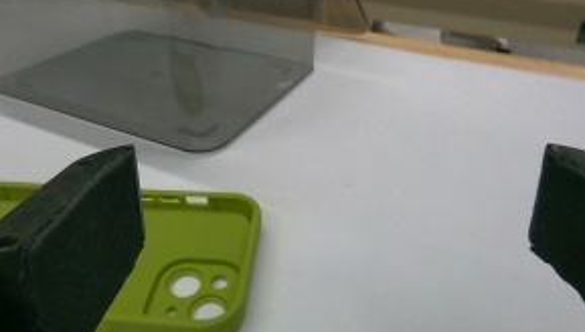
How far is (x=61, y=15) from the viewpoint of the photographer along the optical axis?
0.255 m

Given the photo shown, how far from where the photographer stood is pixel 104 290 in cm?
8.1

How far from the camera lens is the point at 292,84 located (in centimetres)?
33.8

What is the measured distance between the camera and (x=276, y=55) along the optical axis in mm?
301

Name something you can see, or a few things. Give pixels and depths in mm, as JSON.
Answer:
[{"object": "box", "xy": [144, 35], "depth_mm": 234}, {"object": "case", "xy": [164, 266], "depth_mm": 197}]

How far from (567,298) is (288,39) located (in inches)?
8.93

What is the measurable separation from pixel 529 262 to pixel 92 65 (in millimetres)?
262

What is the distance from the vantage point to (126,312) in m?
0.178

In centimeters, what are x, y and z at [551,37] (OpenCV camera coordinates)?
(76.8, -38.1, 126.1)

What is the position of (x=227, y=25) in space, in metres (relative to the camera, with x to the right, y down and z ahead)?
(-0.036, -0.078, 0.238)

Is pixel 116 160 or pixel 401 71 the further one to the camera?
pixel 401 71

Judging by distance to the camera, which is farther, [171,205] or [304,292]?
[171,205]

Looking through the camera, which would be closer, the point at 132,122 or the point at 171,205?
the point at 171,205

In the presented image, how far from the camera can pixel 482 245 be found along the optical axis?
20.8 centimetres

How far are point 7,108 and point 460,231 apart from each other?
317mm

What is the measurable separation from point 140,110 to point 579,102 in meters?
0.321

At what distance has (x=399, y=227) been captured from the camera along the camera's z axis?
21.8cm

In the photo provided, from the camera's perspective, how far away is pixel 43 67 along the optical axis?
292 mm
